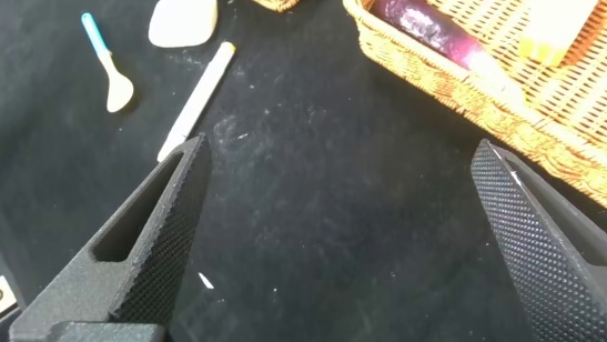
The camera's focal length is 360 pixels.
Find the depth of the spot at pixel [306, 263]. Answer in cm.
32.4 cm
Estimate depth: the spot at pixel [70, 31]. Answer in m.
0.542 m
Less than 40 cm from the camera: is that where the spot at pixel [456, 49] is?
yes
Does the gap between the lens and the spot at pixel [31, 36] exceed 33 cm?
yes
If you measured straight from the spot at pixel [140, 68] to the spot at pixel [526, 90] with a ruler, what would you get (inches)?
17.2 in
